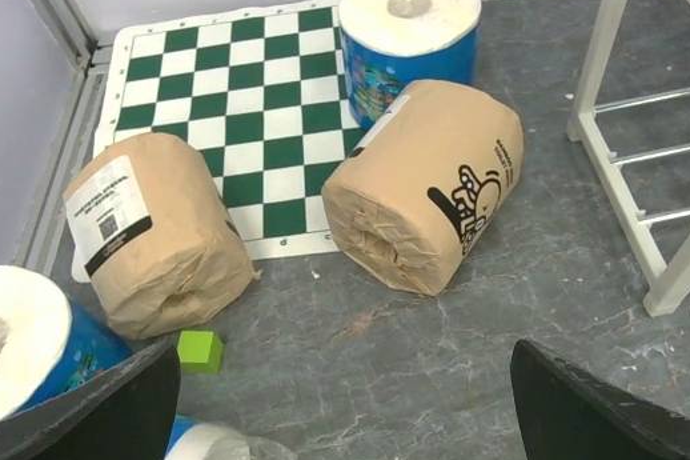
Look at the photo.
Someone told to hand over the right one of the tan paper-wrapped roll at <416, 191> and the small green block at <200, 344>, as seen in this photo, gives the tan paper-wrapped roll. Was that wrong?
no
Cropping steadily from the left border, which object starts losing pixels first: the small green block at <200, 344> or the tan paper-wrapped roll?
the small green block
